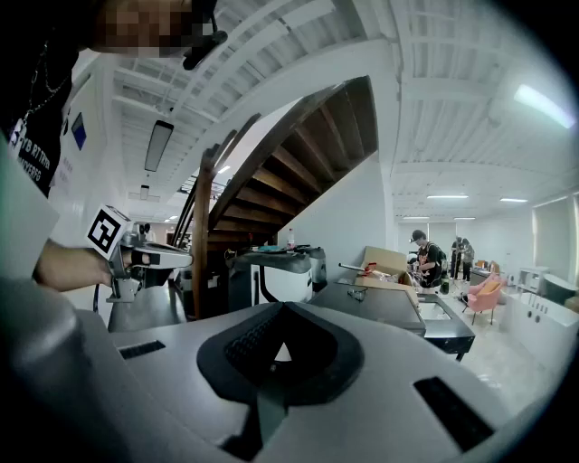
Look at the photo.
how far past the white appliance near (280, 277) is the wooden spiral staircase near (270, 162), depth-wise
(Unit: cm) 29.9 cm more distance.
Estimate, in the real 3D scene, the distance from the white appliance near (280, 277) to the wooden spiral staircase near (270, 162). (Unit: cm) Roughly 104.6 cm.
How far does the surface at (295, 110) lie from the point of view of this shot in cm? Approximately 87.9 cm.
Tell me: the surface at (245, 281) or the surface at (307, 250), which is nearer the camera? The surface at (245, 281) is closer to the camera.
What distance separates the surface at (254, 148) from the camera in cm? Approximately 111.4 cm.
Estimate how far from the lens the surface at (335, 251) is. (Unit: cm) Its depth is about 202.7 cm.
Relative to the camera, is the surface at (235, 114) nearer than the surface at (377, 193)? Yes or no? yes
